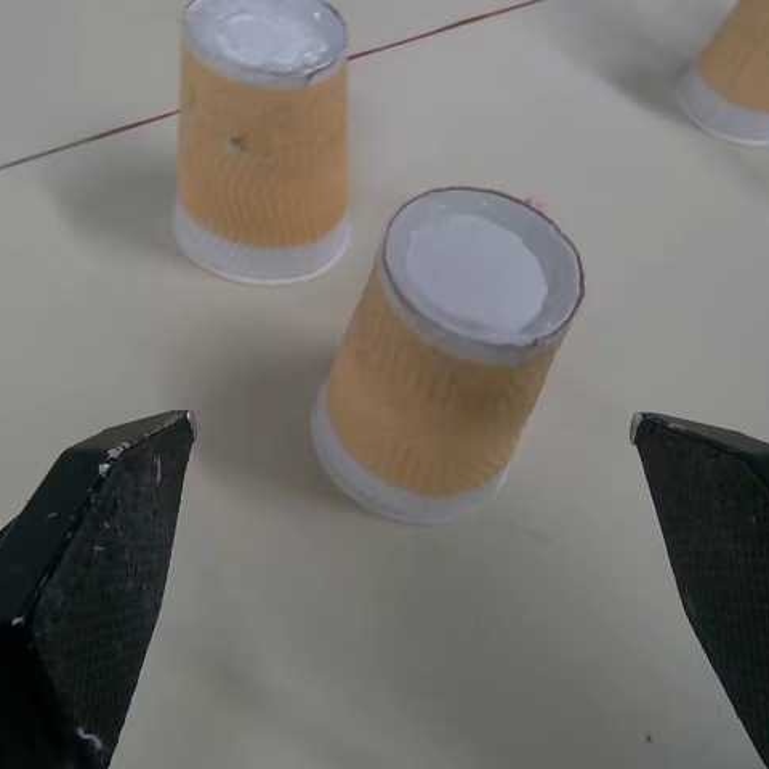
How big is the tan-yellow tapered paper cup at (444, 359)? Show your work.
Real span: about 10.6 cm
Opposite edges: (381, 513), (512, 198)
Span in pixels = sqrt((512 - 381)^2 + (513 - 198)^2) = 341 px
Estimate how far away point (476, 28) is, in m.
0.374
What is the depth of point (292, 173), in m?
0.216
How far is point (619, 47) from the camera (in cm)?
38.6
